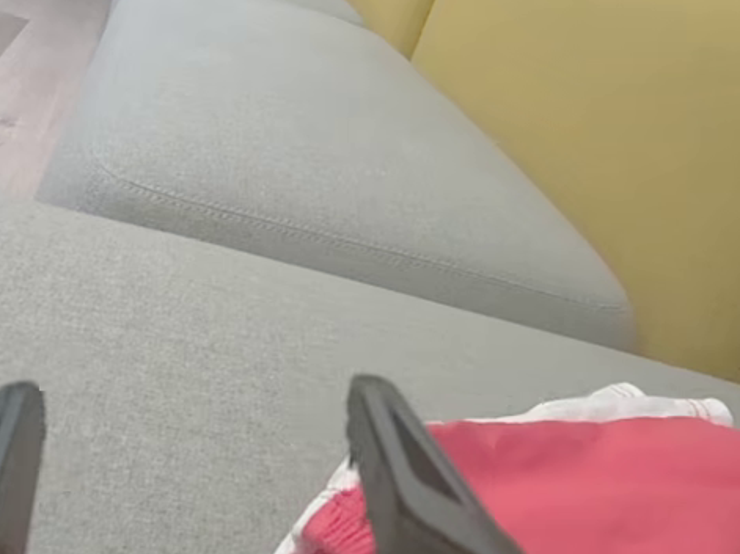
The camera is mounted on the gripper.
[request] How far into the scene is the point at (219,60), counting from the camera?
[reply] Approx. 35 inches
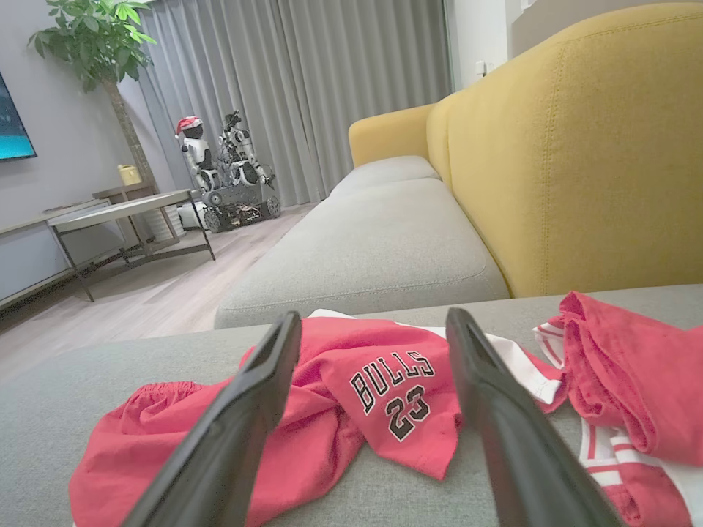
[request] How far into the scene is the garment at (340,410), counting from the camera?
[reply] Approx. 10 inches
